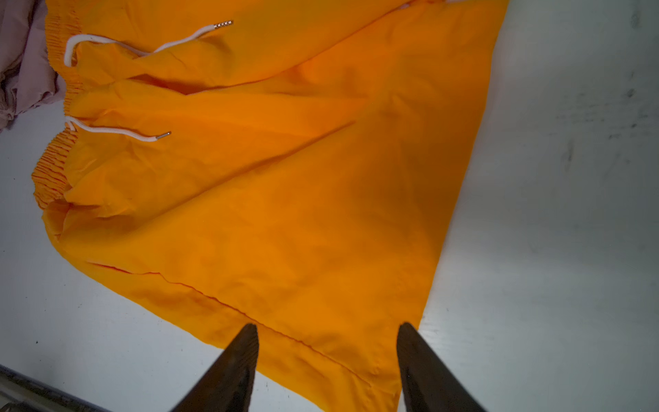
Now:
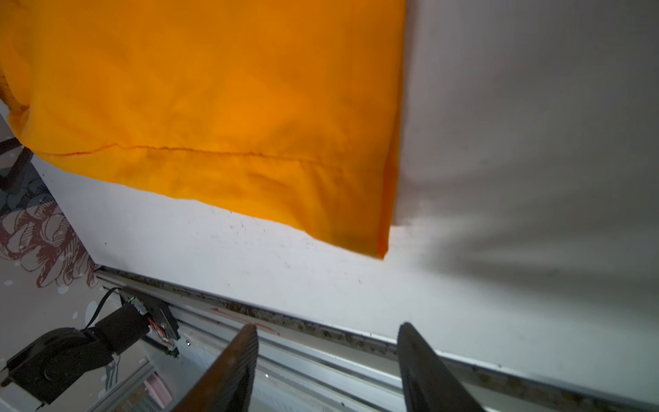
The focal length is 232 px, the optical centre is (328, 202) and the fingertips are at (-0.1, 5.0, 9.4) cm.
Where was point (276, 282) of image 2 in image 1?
out of view
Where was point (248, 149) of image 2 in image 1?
[299, 337]
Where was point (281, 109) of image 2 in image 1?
[333, 323]
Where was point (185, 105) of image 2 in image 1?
[253, 283]
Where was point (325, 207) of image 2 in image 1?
[357, 409]
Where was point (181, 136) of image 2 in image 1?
[238, 300]
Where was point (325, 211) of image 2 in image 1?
[356, 410]
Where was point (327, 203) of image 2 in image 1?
[358, 406]
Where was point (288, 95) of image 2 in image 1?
[341, 320]
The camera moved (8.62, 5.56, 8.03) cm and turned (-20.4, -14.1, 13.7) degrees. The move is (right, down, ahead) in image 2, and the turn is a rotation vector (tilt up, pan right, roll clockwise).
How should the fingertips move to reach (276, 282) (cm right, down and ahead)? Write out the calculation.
In image 1: out of view, so can't triangulate
Estimated depth ≈ 18.6 cm
Right of the camera ≈ -4.1 cm
Down from the camera ≈ 6.1 cm
Offset = (right, down, depth) - fingertips = (-4.1, 6.1, 18.6) - (-0.1, 5.0, 9.4) = (-4.0, 1.1, 9.2) cm
Would closing now pinch that exact spot? no
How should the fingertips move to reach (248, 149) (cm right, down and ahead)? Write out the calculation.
In image 1: (299, 337)
Lens distortion: small
Without the rotation = (299, 337) rotated by (20.4, 14.1, -13.7) degrees = (377, 240)
Disparity in x = 377 - 248 = 129 px
Pixels from centre = 377 - 328 = 49 px
Depth = (focal length * move right - pixels from centre * move ahead) / disparity = (232 * 8.62 - 49 * 8.03) / 129 = (1999.84 - 393.47) / 129 = 1606.37 / 129 = 12.5 cm
Right of the camera ≈ -4.3 cm
Down from the camera ≈ -2.7 cm
Offset = (right, down, depth) - fingertips = (-4.3, -2.7, 12.5) - (-0.1, 5.0, 9.4) = (-4.2, -7.7, 3.1) cm
Would closing now pinch that exact spot? no
